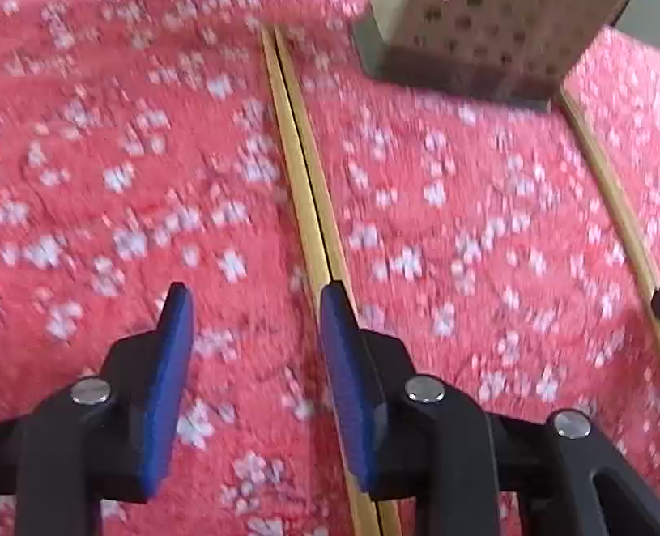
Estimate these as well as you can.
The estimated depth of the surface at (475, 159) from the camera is 23.5 centimetres.
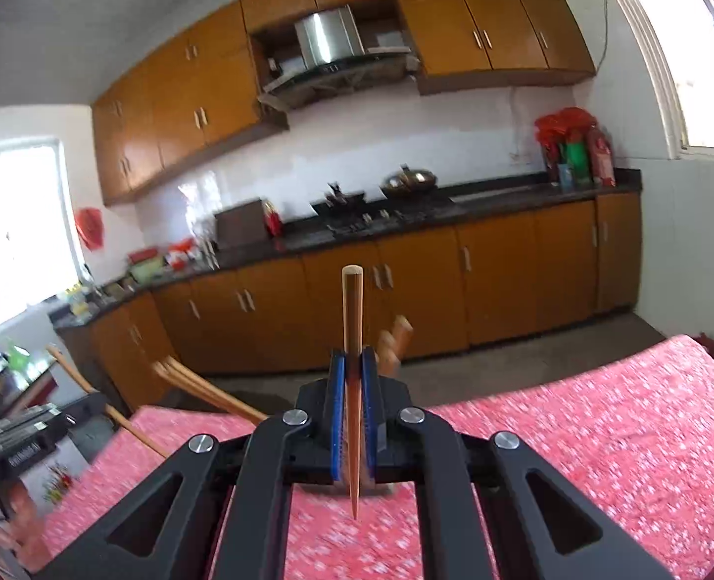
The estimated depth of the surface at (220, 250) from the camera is 209.6 centimetres.
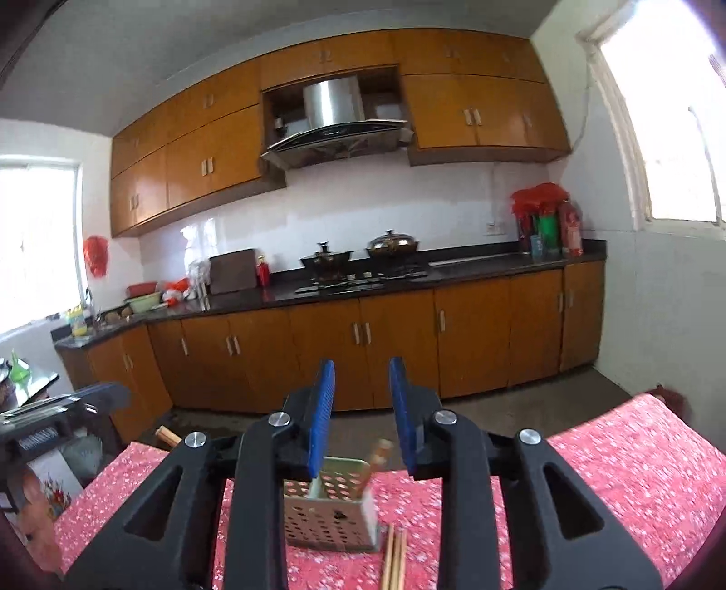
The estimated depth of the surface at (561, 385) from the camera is 137.9 centimetres.
